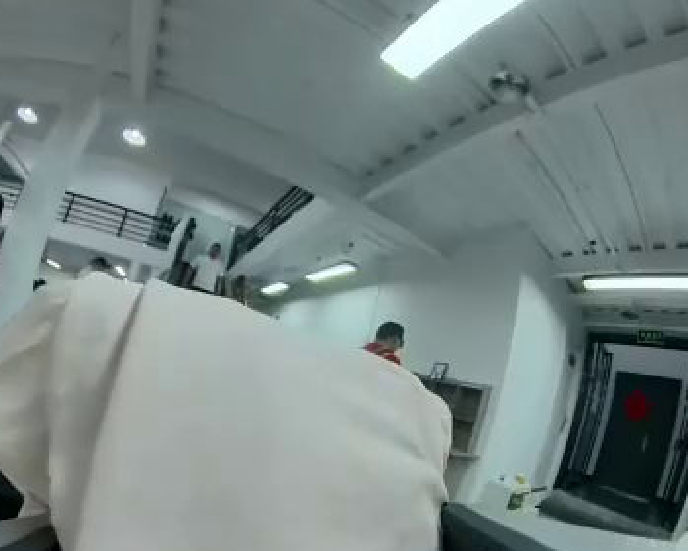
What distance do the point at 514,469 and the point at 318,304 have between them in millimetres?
3715

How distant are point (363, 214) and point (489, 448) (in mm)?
2417

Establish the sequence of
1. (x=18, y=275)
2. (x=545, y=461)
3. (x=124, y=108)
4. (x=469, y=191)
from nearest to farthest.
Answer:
1. (x=18, y=275)
2. (x=124, y=108)
3. (x=469, y=191)
4. (x=545, y=461)

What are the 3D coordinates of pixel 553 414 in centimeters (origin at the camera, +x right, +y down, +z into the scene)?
(277.3, 157.5, 323.5)

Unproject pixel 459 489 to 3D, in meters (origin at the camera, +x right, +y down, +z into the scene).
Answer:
(1.097, 1.760, 2.105)

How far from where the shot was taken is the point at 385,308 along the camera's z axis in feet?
12.50

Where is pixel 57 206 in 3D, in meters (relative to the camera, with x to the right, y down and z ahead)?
(-1.999, -0.653, 1.606)

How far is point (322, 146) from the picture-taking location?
8.413ft

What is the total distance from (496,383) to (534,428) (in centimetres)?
106.2

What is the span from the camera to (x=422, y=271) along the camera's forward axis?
357.7 cm

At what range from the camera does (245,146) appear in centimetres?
234.5

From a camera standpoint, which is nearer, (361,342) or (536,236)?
(536,236)

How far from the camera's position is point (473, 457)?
2.15 m

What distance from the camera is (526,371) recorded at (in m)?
2.62

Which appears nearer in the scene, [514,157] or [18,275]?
[18,275]

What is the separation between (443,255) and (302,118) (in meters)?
2.03

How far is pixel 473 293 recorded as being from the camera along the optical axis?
294.0 cm

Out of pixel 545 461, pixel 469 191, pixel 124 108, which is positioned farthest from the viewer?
pixel 545 461

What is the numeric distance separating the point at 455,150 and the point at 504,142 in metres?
0.38

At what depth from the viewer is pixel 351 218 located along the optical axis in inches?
126.06

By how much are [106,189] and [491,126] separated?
6819 mm

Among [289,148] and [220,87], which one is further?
[289,148]

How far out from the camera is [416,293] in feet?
11.55
